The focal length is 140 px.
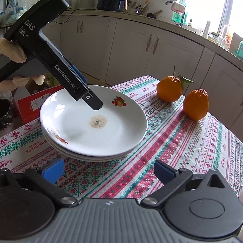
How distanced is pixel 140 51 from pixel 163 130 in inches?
36.49

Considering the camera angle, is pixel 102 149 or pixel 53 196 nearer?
pixel 53 196

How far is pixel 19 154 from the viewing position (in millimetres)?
176

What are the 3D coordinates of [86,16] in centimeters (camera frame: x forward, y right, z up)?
(108.6, -31.9, 108.0)

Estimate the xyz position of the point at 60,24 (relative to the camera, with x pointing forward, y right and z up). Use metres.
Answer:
(1.297, -0.714, 1.221)

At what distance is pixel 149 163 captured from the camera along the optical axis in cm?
23.1

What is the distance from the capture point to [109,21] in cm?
101.0

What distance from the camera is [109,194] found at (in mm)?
175

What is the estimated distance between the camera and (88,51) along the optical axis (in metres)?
1.313

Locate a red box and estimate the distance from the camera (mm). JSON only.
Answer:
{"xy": [34, 104], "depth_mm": 659}

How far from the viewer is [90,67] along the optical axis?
1409 millimetres

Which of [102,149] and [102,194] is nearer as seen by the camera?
[102,194]

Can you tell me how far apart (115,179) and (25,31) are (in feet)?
0.775

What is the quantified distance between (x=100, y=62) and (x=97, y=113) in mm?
1190

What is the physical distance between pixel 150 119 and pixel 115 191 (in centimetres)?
19.5

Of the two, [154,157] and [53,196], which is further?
[154,157]

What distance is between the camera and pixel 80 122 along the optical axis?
24.6 centimetres

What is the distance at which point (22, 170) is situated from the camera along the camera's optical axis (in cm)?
15.9
